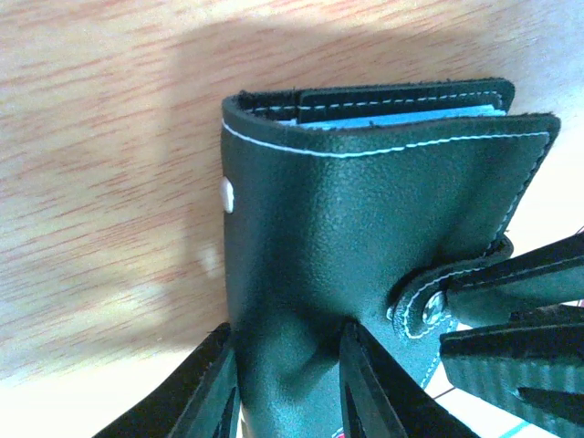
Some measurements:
What's the range from the camera to the black card holder at x=365, y=237? Give it in cm. Roughly is fine.
About 7 cm

the surface at x=535, y=217 or the surface at x=508, y=152 nearer to camera
The surface at x=508, y=152

Find the distance between the black card holder at x=365, y=237 and the surface at x=123, y=48. Give it in cm. Roughly is fine.
About 5 cm

Report the depth value at the surface at x=45, y=413. Give it in cm. Roughly is fine.
About 9 cm

What is the depth value of the surface at x=125, y=291? Give it in cm. Roughly is fine.
About 8 cm

Please tell me the depth of the surface at x=123, y=48 as seen from the camera. Give it in cm. Roughly is fine.
About 5 cm

Tell me the distance from the viewpoint to the surface at x=38, y=155. Give it in cm. Roughly is fine.
About 6 cm

Quick sanity check: the surface at x=405, y=379 more than 3 cm out from the camera?
Yes

